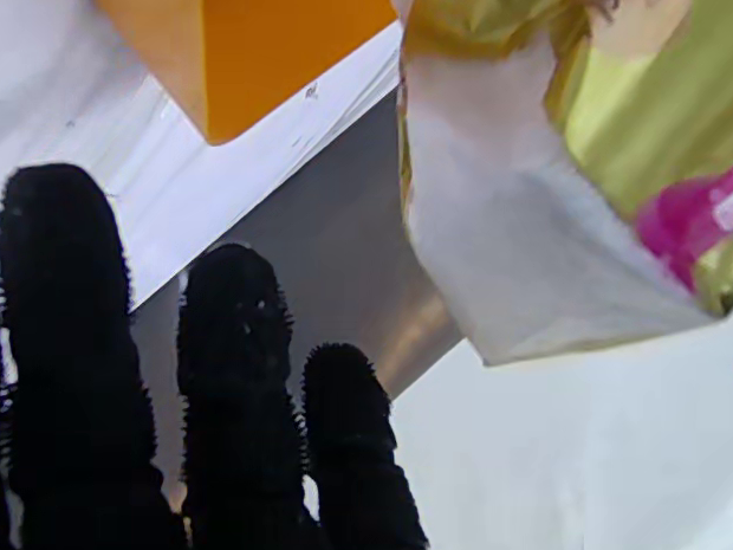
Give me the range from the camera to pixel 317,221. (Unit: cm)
51.2 centimeters
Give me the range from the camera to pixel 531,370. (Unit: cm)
49.2 centimeters
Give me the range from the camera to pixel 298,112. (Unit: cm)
41.6 centimeters
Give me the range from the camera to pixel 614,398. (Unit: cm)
49.1 centimeters
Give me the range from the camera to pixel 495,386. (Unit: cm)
48.8 centimeters
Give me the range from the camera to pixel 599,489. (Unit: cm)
47.4 centimeters
